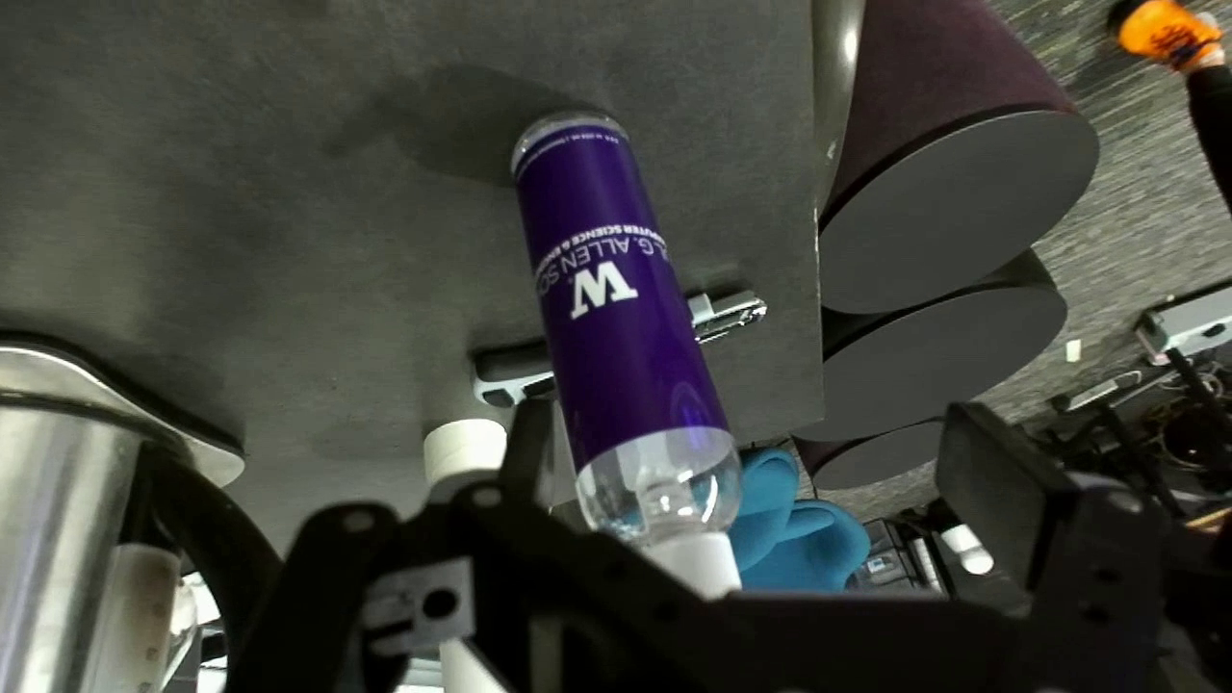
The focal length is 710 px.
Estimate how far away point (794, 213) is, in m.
0.34
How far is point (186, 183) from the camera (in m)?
0.25
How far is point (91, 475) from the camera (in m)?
0.30
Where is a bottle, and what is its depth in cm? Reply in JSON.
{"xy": [652, 446], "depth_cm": 18.3}
